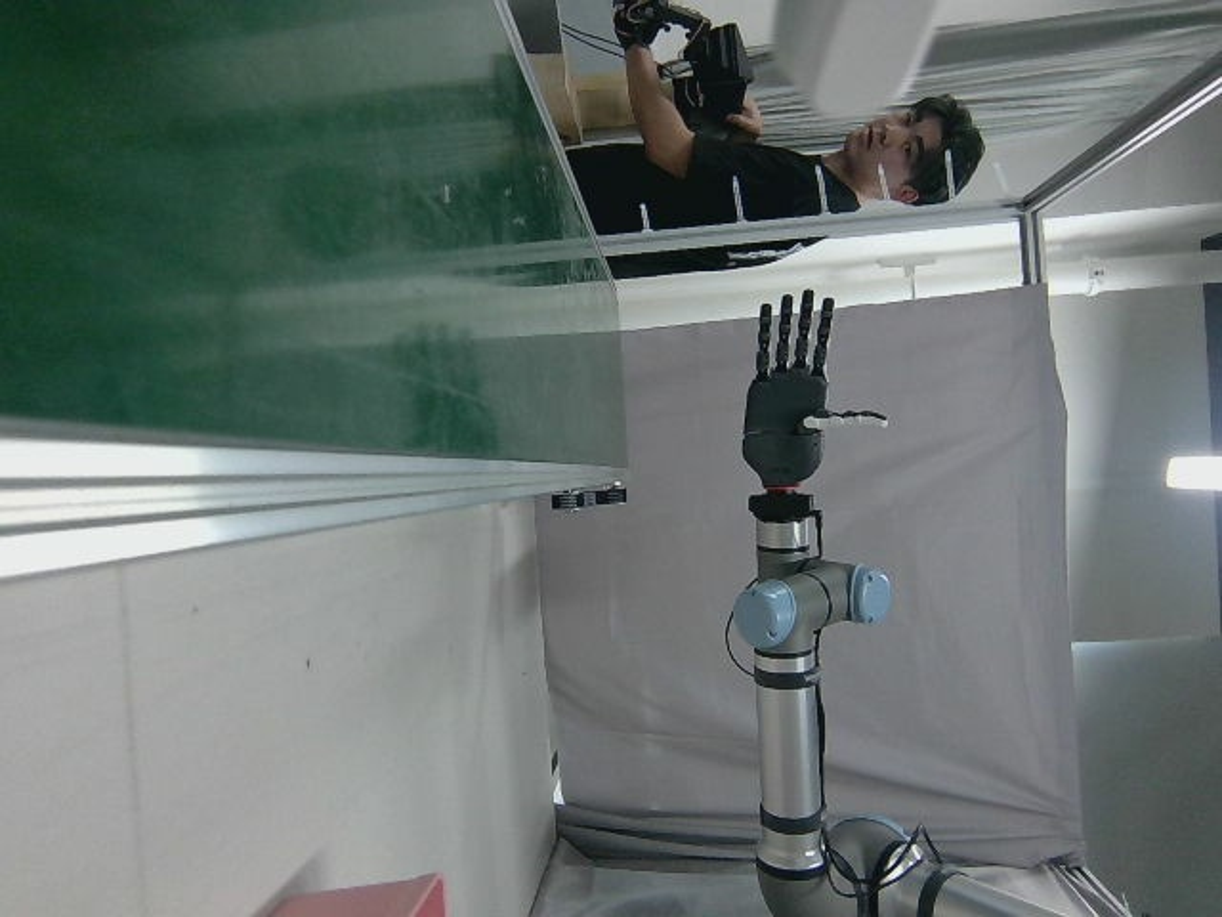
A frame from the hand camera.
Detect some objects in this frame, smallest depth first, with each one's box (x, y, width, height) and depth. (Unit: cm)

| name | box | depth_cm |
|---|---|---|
| black plastic part | [760, 806, 65, 31] | 111.1 |
| black plastic part | [754, 669, 65, 21] | 111.7 |
| black plastic part | [748, 491, 69, 32] | 120.8 |
| black plastic part | [594, 487, 32, 17] | 131.7 |
| gray curtain | [537, 288, 546, 577] | 155.5 |

